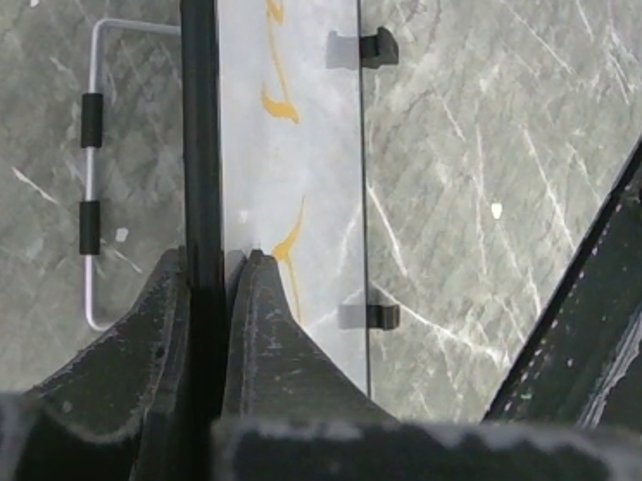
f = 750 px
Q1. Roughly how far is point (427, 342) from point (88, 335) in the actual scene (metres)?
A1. Around 0.206 m, point to point.

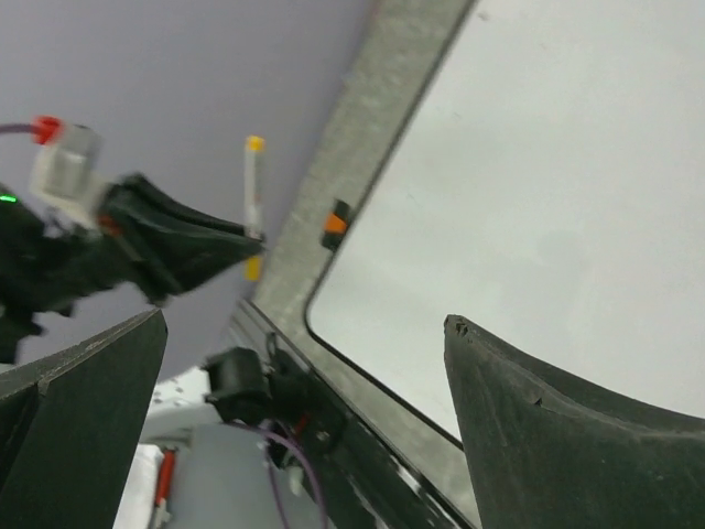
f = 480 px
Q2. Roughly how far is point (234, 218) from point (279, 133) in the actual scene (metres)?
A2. Around 0.173 m, point to point.

